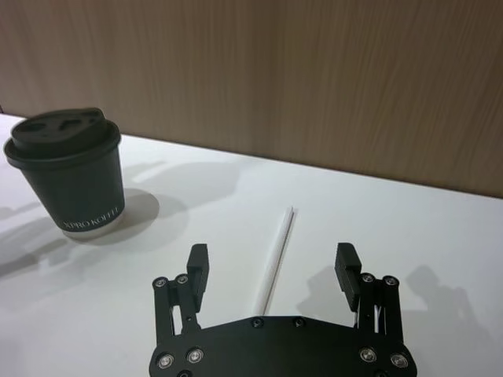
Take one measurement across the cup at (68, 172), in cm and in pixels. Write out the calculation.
Actual span ≈ 9.1 cm
Endpoints: (37, 196), (120, 133)
Span in the image = √((120 − 37)² + (196 − 133)²) = 104 px
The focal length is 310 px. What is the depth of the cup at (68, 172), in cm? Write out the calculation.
Depth = focal length × actual span ÷ span in the image = 310 × 9.1 ÷ 104 = 27.1 cm
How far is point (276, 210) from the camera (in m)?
0.35
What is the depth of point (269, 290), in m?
0.27
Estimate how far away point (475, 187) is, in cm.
37.5
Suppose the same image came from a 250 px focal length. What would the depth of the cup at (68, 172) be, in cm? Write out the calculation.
Depth = focal length × actual span ÷ span in the image = 250 × 9.1 ÷ 104 = 21.9 cm
